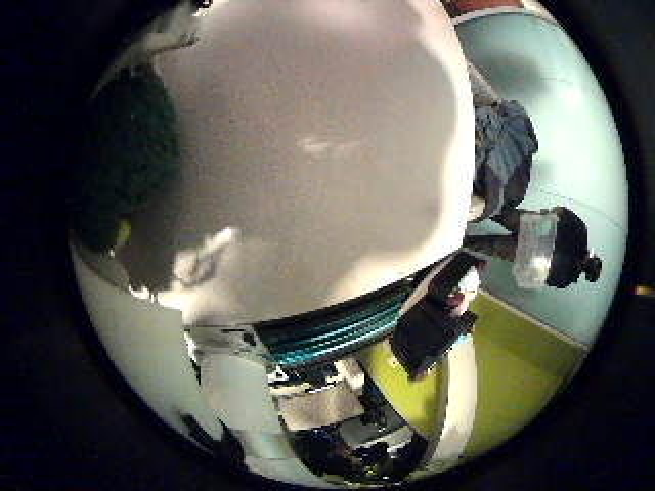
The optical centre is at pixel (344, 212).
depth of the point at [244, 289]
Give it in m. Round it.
about 0.09 meters
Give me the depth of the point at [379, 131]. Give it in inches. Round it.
about 4 inches
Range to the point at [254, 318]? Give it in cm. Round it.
about 9 centimeters
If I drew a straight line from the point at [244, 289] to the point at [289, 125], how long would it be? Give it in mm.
about 110 millimeters
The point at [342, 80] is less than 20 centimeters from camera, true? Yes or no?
yes
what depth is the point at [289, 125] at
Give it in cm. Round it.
about 8 centimeters
